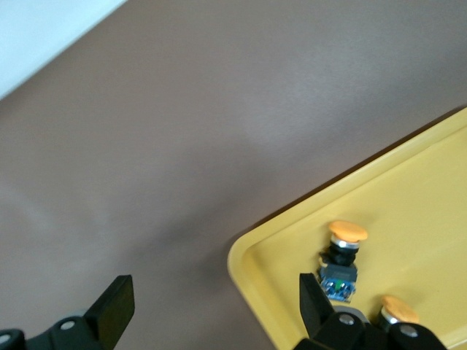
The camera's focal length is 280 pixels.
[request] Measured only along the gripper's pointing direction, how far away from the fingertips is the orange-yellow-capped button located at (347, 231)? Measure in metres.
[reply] 0.131
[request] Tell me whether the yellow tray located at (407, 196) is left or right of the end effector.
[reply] right
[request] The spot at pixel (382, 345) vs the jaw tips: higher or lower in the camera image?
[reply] lower
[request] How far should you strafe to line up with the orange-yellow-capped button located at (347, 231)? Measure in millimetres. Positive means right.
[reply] 131
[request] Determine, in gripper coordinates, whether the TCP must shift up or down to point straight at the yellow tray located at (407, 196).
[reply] up
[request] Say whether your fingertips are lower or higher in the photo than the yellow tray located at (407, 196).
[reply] lower
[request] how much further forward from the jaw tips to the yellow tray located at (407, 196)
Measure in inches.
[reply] 5.7
